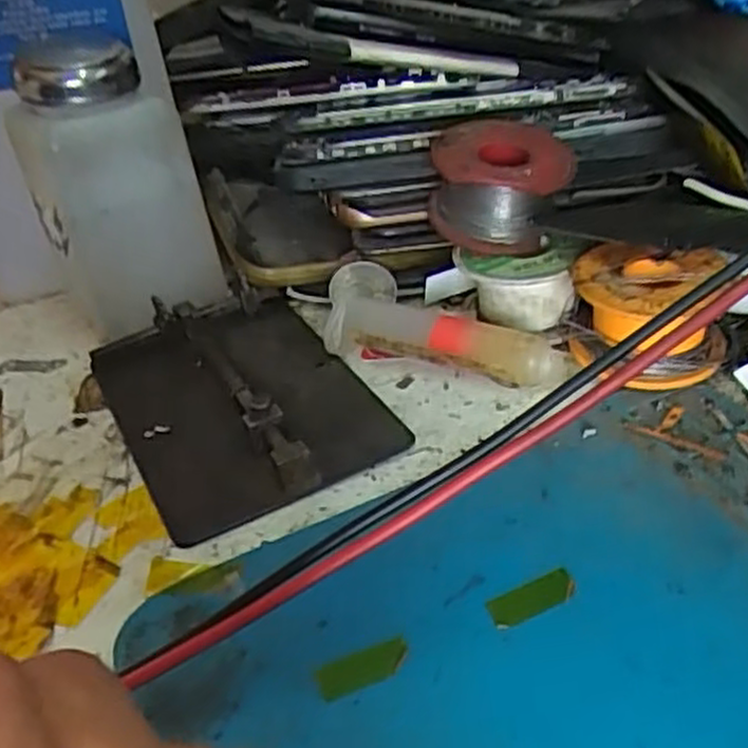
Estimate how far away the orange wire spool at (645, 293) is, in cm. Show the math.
Endpoints: (567, 342), (727, 342)
Physical span ≈ 5.4 cm
Span in pixels = 727 − 567 = 160 px
Focal length ≈ 810 px
Distance = focal length × physical span ÷ span in pixels = 810 × 5.4 ÷ 160 = 27.3 cm
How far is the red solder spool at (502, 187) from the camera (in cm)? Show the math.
Endpoints: (432, 163), (576, 163)
Physical span ≈ 5.4 cm
Span in pixels = 576 − 432 = 144 px
Distance = focal length × physical span ÷ span in pixels = 810 × 5.4 ÷ 144 = 30.4 cm
